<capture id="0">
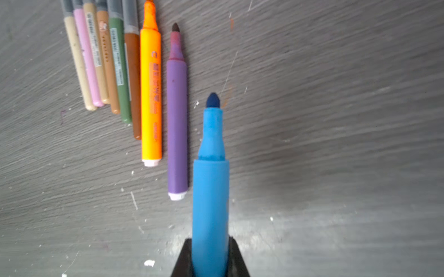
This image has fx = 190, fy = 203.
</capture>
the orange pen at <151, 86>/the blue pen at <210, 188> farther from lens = orange pen
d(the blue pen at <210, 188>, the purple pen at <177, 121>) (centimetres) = 8.0
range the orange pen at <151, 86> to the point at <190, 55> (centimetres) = 3.7
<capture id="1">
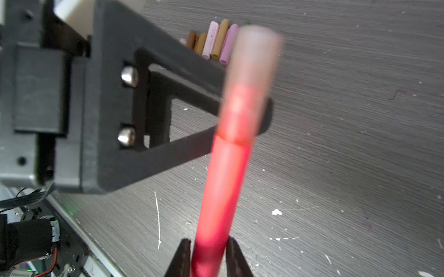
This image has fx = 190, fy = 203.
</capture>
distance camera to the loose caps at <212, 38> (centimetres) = 30.1
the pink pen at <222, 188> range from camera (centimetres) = 8.0
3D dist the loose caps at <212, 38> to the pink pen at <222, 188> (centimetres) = 27.8
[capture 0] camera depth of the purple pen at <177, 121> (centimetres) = 13.8
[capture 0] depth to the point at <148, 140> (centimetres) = 14.4
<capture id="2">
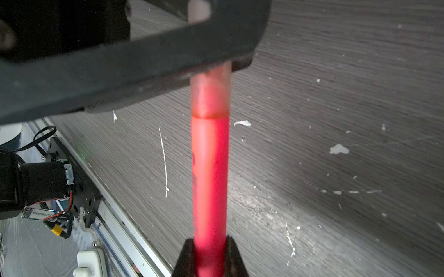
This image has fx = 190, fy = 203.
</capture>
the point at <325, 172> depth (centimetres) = 14.2
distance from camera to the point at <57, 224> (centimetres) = 29.0
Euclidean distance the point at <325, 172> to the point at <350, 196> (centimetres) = 2.0
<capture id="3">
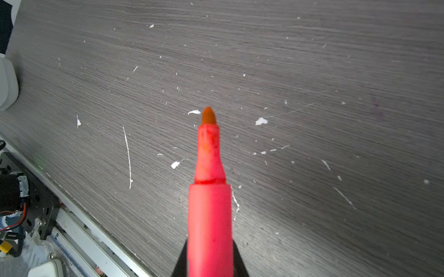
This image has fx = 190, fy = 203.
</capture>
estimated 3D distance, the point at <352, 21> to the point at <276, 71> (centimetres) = 7.0
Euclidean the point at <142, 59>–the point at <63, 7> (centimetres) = 23.9
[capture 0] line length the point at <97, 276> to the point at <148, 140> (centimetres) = 16.8
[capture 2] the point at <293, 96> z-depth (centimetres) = 15.4
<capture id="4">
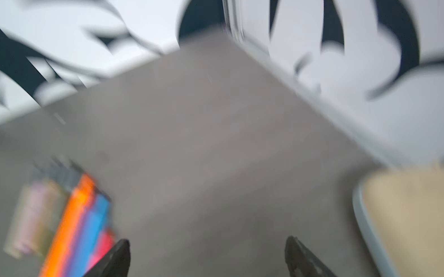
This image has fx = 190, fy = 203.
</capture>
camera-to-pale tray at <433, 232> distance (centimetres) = 12.4
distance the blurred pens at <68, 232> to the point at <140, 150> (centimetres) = 11.7
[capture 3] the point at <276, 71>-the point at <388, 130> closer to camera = point at <388, 130>
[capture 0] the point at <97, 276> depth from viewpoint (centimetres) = 19.6
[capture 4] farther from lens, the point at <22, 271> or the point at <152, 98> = point at <152, 98>
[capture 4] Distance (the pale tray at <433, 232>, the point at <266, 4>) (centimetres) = 40.6
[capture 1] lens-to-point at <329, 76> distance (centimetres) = 24.6
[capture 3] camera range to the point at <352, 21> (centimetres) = 17.0
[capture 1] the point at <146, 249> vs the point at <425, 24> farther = point at <146, 249>
